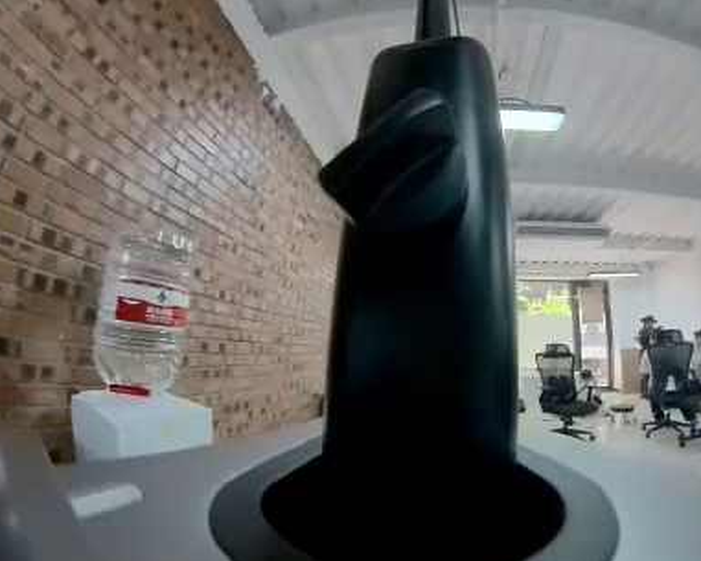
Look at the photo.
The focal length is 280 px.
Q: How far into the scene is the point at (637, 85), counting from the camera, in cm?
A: roughly 95.8 cm
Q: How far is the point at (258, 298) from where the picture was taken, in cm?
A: roughly 138.4 cm
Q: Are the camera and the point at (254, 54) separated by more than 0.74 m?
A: yes
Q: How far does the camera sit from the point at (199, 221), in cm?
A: roughly 104.2 cm
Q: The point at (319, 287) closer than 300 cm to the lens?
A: yes
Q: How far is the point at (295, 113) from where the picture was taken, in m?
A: roughly 1.554 m
